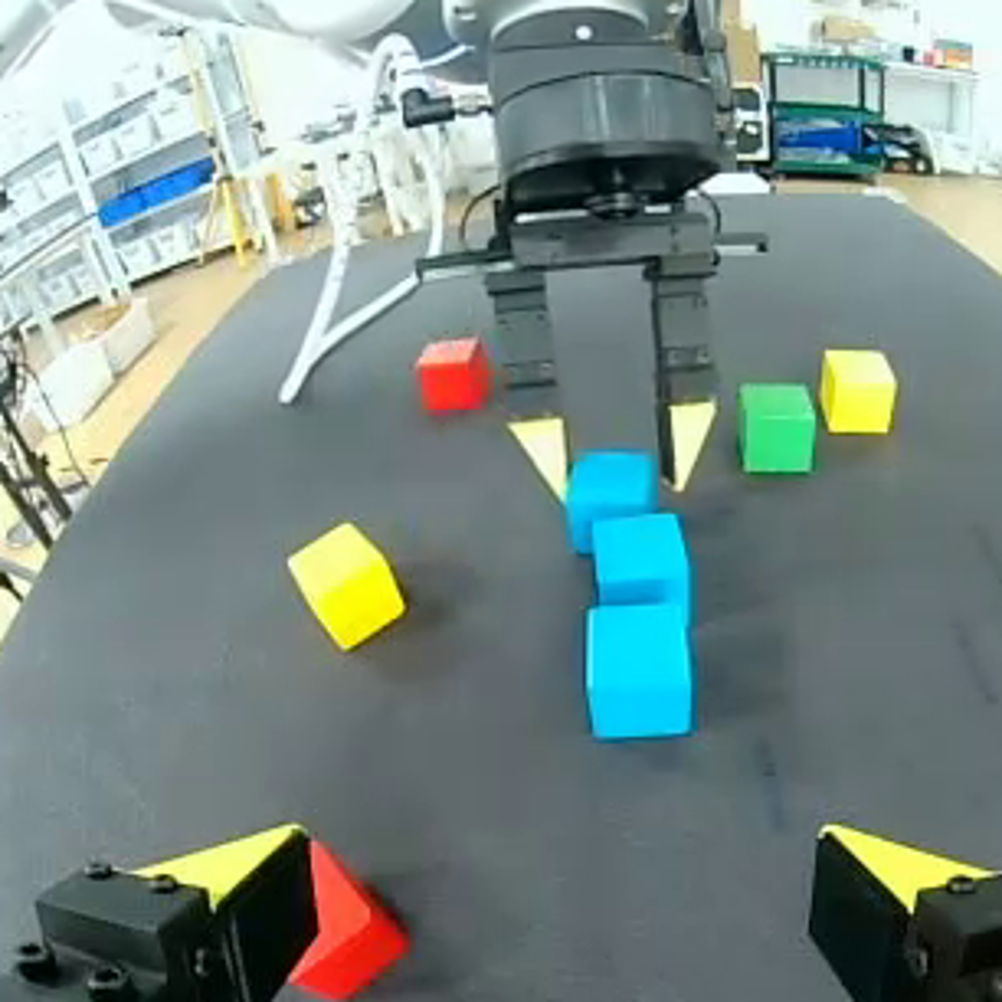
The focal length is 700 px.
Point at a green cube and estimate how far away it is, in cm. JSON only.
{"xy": [780, 420], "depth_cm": 27.9}
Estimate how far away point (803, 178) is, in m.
3.278
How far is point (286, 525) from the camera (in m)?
0.314
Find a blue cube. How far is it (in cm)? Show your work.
Location: (636, 643)
Edges: (640, 607), (640, 735)
Apparent size = 735 - 607 = 128 px
True size ≈ 3.9 cm
Distance = focal length · true size / apparent size = 700 · 3.9 / 128 = 21.3 cm
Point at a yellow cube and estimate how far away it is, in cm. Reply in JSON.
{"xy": [345, 577], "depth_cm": 23.9}
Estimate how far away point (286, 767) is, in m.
0.221
